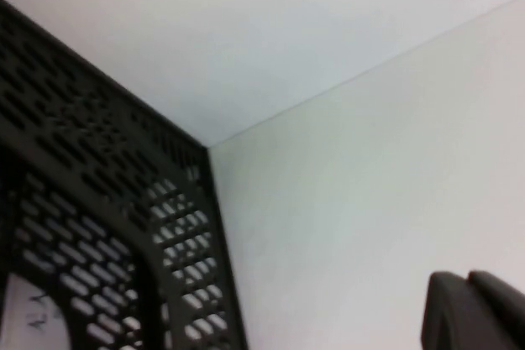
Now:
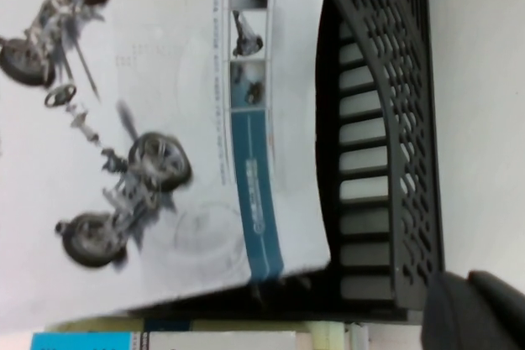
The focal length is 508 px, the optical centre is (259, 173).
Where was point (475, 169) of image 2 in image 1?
[268, 296]
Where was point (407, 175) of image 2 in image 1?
[199, 320]
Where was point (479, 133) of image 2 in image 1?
[266, 264]
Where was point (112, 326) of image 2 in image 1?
out of view
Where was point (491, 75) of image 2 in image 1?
[267, 215]
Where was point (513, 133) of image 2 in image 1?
[290, 260]
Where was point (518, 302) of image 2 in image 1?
on the gripper
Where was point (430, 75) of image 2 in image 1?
[221, 222]
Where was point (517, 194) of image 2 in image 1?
[301, 311]
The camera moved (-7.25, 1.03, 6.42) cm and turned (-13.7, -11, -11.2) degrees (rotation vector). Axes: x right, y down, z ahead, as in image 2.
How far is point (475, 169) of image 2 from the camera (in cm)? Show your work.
In image 1: (268, 296)
Lens distortion: small
Corrected for the turn = (268, 296) rotated by (13.7, 11, 11.2) degrees = (353, 183)
Shift in x = 353 - 475 = -122 px
Pixels from centre = 353 - 259 = 94 px
Depth = (focal length * move right - pixels from centre * move ahead) / shift = (508 * (-7.25) - 94 * 6.42) / (-122) = (-3683 - 603.48) / (-122) = -4286.48 / (-122) = 35.1 cm
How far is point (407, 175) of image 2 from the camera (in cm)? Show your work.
In image 1: (199, 320)
Lens distortion: small
Corrected for the turn = (199, 320) rotated by (13.7, 11, 11.2) degrees = (283, 190)
Shift in x = 283 - 407 = -124 px
Pixels from centre = 283 - 259 = 24 px
Depth = (focal length * move right - pixels from centre * move ahead) / shift = (508 * (-7.25) - 24 * 6.42) / (-124) = (-3683 - 154.08) / (-124) = -3837.08 / (-124) = 30.9 cm
